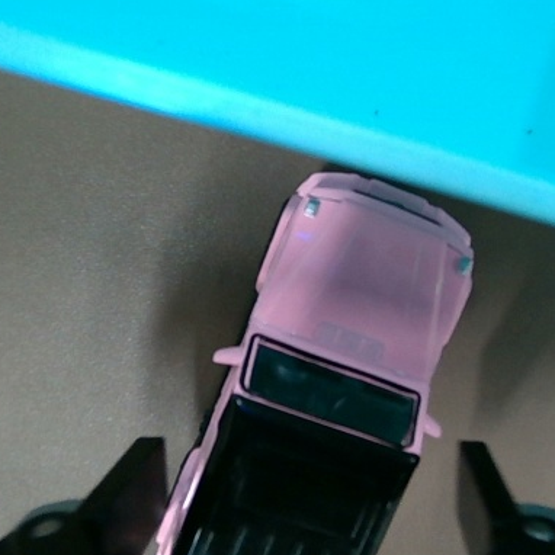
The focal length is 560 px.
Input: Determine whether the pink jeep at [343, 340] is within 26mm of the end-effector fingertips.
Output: No.
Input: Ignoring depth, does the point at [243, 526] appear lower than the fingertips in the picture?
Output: Yes.
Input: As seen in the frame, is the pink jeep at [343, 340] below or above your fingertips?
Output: Above.
